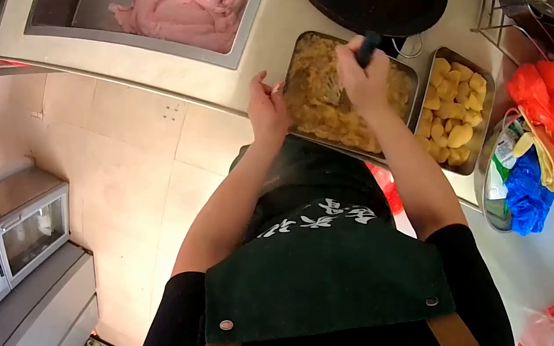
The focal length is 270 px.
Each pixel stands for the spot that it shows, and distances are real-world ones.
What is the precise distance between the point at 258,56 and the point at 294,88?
9.5cm

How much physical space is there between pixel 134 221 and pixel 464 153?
66.14 inches

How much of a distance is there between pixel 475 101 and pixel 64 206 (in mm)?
2087

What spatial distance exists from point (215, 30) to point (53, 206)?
5.177 ft

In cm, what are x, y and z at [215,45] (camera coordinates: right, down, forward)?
(-15.1, -32.0, 60.9)

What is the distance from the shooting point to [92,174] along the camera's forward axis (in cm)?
139.5

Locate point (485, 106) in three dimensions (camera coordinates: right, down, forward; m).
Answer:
(0.495, -0.160, 0.485)

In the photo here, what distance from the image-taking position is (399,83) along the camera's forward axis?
1.631 feet

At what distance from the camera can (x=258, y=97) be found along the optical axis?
0.441m

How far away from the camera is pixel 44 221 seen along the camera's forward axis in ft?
4.165

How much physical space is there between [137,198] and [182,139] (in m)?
0.481

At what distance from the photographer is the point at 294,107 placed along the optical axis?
0.509m

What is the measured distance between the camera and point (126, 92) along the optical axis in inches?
48.70

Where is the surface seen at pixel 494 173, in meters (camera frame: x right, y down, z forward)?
(0.522, -0.004, 0.494)

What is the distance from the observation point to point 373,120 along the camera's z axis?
337 millimetres

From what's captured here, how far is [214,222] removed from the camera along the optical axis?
1.178 feet

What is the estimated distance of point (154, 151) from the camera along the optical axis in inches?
53.00
